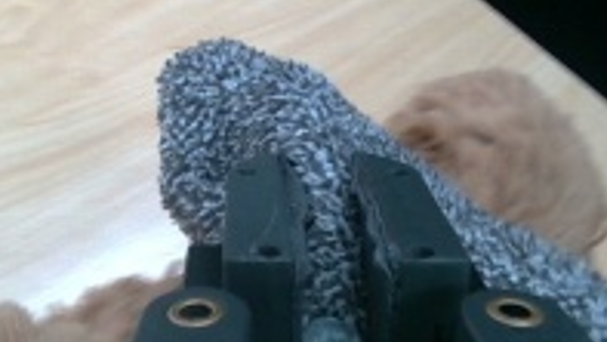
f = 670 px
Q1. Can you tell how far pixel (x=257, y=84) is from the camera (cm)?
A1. 13.0cm.

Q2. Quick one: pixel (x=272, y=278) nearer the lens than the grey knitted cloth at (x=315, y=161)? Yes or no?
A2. Yes.

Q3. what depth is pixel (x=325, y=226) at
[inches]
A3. 4.1in.

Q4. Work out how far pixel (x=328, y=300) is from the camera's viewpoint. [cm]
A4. 10.0cm.

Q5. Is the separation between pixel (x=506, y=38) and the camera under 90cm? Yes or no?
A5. Yes.

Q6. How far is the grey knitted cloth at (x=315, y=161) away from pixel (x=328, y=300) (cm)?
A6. 2.5cm.

